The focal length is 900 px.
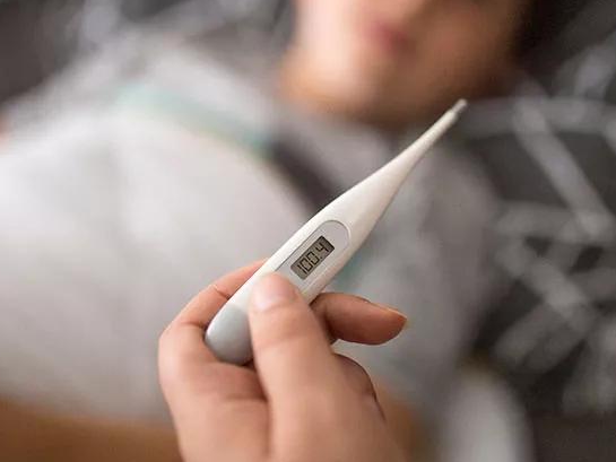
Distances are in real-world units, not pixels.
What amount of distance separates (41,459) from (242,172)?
275mm

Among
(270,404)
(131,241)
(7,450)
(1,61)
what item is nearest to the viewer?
(270,404)

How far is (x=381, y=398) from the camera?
1.74ft

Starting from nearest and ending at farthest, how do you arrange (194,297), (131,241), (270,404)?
(270,404) → (194,297) → (131,241)

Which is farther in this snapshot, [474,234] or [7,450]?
[474,234]

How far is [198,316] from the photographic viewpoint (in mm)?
296

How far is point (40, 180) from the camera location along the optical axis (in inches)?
25.7

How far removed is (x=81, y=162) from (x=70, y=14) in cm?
28

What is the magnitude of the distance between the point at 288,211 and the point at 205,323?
1.02 ft

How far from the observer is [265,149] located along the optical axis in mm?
718

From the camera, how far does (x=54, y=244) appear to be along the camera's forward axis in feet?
1.98

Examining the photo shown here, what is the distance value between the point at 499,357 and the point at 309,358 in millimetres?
466

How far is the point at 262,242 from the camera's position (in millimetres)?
533

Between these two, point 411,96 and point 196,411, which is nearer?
point 196,411

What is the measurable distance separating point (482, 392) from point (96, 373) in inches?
11.5

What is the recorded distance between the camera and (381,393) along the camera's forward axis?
547mm

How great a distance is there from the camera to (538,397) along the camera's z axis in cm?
69

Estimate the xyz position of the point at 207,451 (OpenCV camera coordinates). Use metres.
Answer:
(-0.03, 0.06, 0.26)

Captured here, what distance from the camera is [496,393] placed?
0.68 m

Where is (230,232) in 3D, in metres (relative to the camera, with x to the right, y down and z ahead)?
(-0.05, 0.00, 0.60)

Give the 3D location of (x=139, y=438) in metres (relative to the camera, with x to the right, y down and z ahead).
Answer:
(-0.09, 0.11, 0.48)

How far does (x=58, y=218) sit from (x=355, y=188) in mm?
363

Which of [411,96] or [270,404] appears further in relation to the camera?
[411,96]
